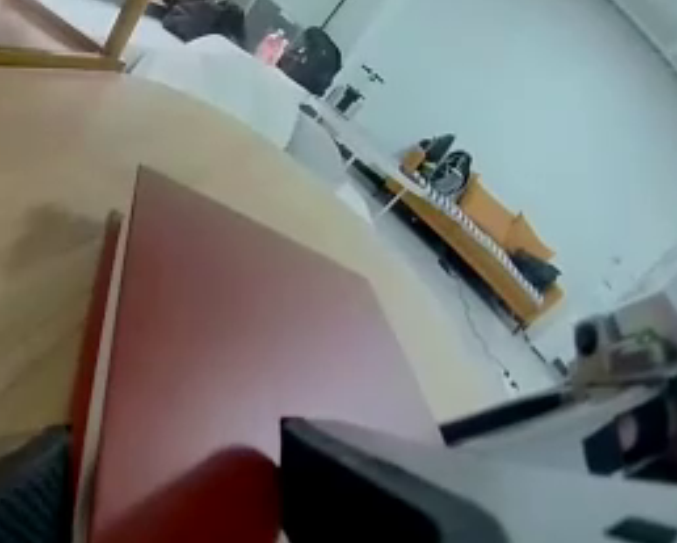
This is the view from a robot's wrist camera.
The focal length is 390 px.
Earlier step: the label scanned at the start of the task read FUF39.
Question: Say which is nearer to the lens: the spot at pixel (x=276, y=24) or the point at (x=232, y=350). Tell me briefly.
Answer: The point at (x=232, y=350), it seems.

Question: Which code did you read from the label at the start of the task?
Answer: The label read FUF39.

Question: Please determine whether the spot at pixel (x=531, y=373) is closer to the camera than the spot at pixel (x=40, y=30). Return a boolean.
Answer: False

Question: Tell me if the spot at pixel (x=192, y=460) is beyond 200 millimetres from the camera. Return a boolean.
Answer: False

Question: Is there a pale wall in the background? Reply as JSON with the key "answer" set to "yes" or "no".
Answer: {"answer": "yes"}

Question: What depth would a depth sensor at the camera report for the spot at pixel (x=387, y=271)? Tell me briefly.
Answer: 456 millimetres.

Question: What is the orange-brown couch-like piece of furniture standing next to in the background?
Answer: The pale wall

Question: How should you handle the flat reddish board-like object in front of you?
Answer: Grip it by an edge and keep it steady

